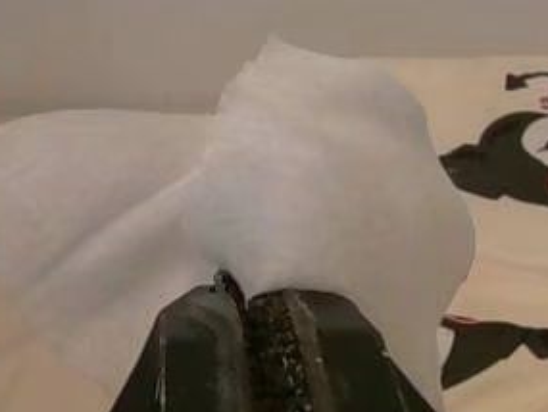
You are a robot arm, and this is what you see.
Query: What's the z-distance of the white tissue at pixel (312, 197) from the camera?
Result: The white tissue at pixel (312, 197) sits about 4.2in away.
Query: Pick the farther one: point (473, 85) or point (120, 247).
Result: Point (473, 85) is the more distant one.
Query: Am I right that point (14, 382) is closer to the camera than point (179, 272), or not?
Result: No.
Query: camera to point (199, 199) distance pls
Result: The depth is 4.5in.
Query: What's the z-distance of point (85, 349) from the camera?
Result: I'd estimate 4.9in.
Query: What is the distance between point (85, 349) and the white tissue at pixel (312, 197), measured point to point?
Result: They're about 1.8in apart.
